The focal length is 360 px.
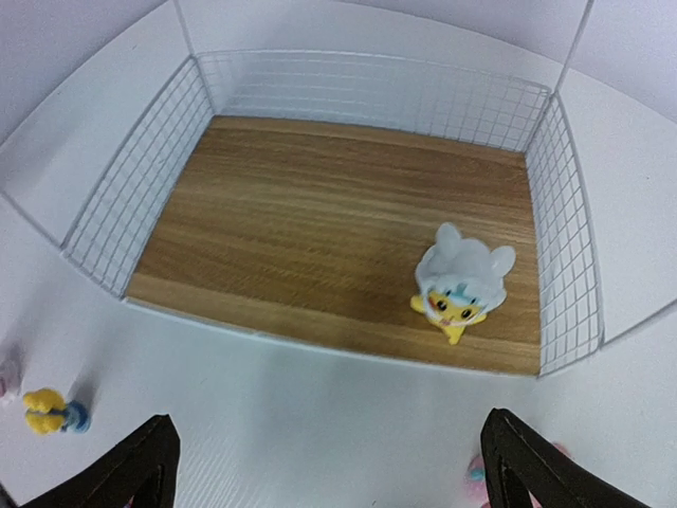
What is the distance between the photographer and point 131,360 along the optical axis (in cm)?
22.5

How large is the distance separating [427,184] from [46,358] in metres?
0.339

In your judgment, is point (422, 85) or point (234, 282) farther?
point (422, 85)

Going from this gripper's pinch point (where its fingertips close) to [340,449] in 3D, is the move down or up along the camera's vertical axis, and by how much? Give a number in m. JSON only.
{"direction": "down", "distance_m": 0.064}

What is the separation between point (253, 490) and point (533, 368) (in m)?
0.189

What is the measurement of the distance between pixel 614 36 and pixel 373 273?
461 mm

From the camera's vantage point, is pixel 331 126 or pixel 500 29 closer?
pixel 331 126

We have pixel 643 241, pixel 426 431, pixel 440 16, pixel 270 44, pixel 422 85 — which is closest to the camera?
pixel 426 431

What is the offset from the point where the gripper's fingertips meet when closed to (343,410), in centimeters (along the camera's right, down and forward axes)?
(0.8, 4.2, 11.4)

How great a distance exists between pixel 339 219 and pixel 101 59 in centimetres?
50.5

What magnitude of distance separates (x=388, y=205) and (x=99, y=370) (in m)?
0.247

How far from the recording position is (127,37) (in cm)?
46.9

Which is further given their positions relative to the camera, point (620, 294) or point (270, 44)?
point (270, 44)

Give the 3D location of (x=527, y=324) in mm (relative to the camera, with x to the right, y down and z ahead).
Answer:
(128, 46, 212)

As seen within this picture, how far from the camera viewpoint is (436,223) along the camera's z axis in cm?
25.1

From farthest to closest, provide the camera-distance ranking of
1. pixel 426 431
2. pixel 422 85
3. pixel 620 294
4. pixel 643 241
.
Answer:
1. pixel 422 85
2. pixel 643 241
3. pixel 620 294
4. pixel 426 431

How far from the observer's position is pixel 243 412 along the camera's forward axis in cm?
20.8

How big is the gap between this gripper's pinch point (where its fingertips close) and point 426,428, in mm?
131

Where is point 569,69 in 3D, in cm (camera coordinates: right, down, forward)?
(31.7, -24.7, 36.8)

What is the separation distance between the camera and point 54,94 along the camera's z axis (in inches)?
16.18

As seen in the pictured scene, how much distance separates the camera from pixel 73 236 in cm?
18.1

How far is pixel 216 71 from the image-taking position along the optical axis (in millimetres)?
288

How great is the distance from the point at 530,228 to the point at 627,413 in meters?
0.161

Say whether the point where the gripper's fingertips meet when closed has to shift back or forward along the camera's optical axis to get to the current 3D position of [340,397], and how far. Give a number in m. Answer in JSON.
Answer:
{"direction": "forward", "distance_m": 0.117}

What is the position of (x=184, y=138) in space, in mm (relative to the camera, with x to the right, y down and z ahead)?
(-127, -101, 287)

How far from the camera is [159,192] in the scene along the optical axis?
270 millimetres

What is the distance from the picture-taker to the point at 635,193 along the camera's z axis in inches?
10.72
